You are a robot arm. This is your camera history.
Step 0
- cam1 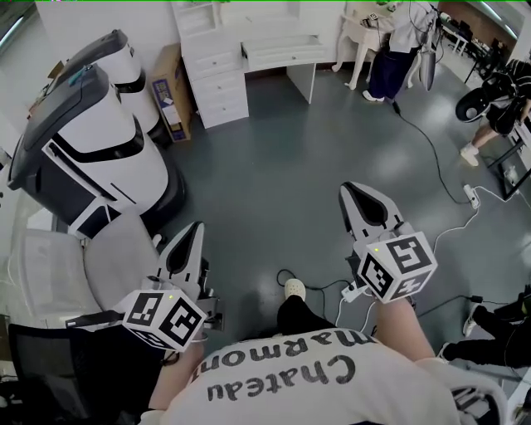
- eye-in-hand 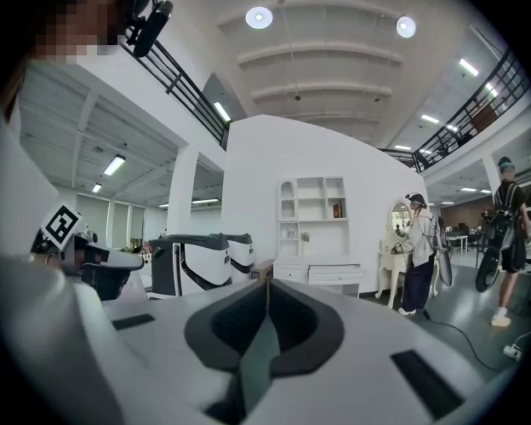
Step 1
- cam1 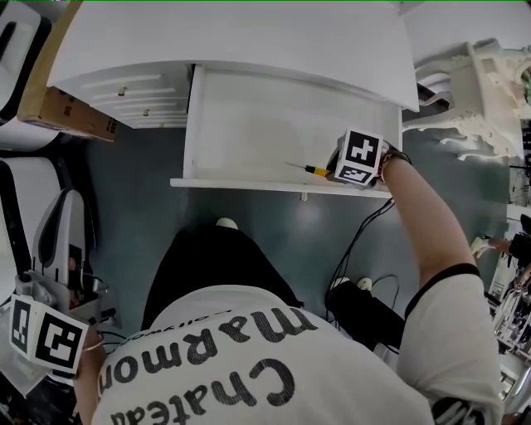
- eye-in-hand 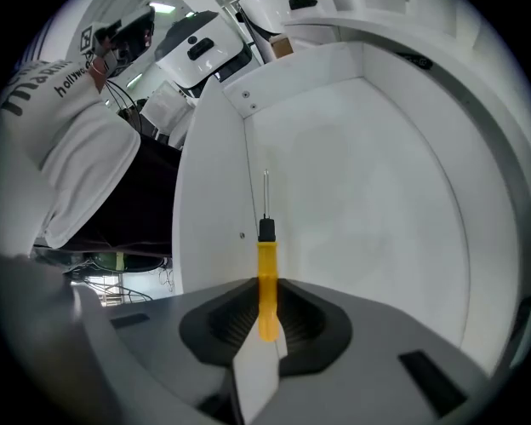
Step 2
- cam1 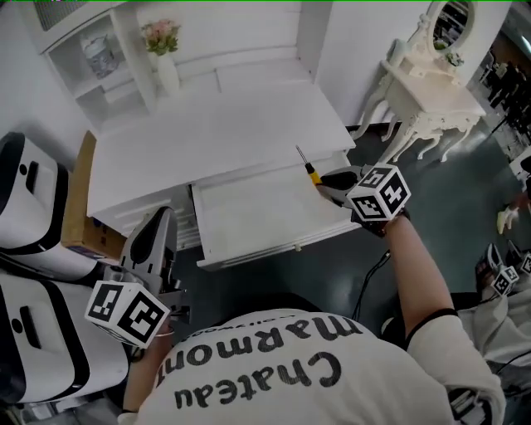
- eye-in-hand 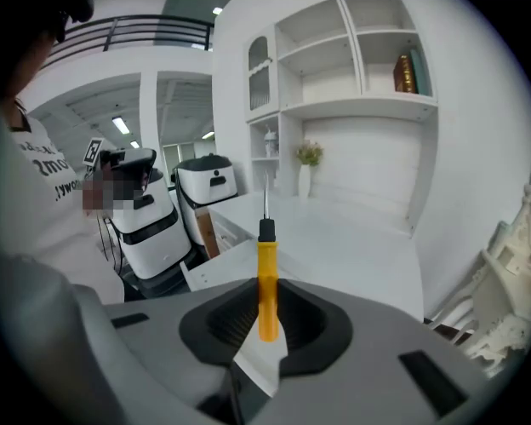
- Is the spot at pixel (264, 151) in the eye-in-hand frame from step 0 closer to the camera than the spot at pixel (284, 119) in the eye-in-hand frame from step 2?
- no
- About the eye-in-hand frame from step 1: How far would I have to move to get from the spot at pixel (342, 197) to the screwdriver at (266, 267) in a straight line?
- about 0.4 feet
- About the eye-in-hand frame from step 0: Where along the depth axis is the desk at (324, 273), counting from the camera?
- about 3.6 feet
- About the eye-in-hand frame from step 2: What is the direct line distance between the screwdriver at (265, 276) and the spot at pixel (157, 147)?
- about 6.3 feet
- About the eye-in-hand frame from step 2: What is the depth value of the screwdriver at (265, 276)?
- about 0.4 feet
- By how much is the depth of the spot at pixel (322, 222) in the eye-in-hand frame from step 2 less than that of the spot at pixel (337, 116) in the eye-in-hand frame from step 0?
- 12.8 feet
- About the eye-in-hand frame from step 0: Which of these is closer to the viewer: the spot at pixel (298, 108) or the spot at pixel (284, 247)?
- the spot at pixel (284, 247)
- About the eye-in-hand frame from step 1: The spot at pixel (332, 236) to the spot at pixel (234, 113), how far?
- about 0.9 feet
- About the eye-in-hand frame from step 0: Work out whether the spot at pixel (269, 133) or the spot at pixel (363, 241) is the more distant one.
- the spot at pixel (269, 133)
